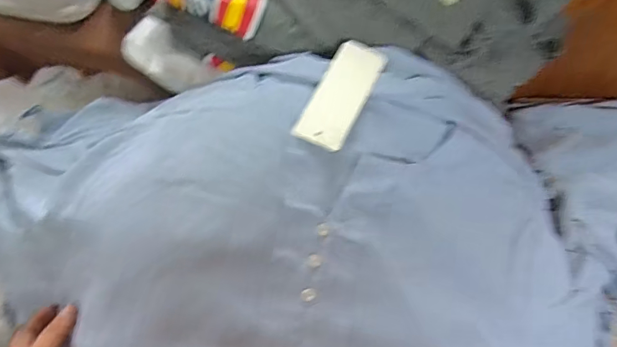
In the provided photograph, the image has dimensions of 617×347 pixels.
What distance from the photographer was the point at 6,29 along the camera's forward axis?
0.569 metres

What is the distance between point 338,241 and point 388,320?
0.083 meters

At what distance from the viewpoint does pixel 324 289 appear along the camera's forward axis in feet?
1.207

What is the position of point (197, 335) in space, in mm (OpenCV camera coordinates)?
(-86, 125, 327)

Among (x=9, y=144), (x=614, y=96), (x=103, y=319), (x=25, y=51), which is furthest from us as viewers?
(x=614, y=96)

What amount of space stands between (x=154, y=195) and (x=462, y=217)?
11.20 inches

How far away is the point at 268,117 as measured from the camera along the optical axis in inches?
15.84

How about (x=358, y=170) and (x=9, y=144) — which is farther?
(x=9, y=144)

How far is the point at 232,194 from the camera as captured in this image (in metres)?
0.363

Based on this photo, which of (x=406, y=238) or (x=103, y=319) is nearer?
(x=103, y=319)

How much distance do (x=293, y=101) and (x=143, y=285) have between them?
0.686ft

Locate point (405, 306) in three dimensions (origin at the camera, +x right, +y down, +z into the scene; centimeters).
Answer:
(8.8, 12.1, 38.2)

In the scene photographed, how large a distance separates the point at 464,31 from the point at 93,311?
16.29 inches

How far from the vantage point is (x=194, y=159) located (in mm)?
377

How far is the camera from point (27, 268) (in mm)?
400

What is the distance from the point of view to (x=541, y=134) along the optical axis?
64.8 centimetres

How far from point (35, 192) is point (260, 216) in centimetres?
21.9

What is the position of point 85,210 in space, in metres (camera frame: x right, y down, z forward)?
(-0.191, 0.032, 0.367)

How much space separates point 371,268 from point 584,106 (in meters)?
0.520

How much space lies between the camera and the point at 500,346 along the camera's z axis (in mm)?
401

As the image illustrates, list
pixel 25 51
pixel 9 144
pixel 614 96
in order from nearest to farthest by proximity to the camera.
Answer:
pixel 9 144, pixel 25 51, pixel 614 96

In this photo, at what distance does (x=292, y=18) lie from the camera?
45.1 centimetres
